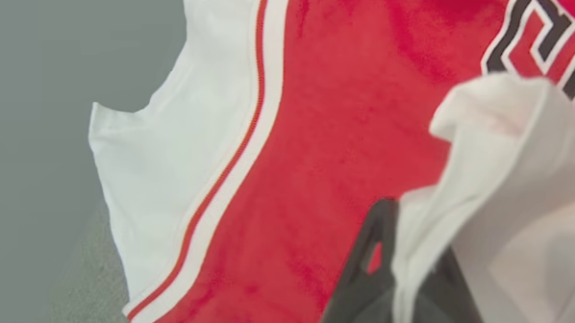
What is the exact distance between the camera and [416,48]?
173mm

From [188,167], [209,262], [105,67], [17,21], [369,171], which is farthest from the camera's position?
[105,67]

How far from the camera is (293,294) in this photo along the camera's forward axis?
0.575 feet

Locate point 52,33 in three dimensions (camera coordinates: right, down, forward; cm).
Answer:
(-21.4, -11.9, 49.0)

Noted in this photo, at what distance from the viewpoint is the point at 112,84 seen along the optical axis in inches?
21.67

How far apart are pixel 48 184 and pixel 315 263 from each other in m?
0.463

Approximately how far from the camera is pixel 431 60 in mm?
169

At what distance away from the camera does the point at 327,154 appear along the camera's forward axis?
0.604 ft

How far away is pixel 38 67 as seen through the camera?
49.7cm

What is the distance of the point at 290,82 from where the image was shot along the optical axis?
201 mm

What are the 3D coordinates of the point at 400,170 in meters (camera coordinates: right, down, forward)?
(0.040, 0.003, 0.165)

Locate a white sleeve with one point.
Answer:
[541,173]

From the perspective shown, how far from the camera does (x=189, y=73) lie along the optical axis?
0.836 feet

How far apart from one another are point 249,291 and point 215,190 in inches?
1.88

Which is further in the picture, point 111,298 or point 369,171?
point 111,298

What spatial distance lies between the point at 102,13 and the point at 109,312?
0.353m

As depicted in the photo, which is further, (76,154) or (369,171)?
(76,154)

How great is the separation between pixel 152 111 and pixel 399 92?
0.476ft
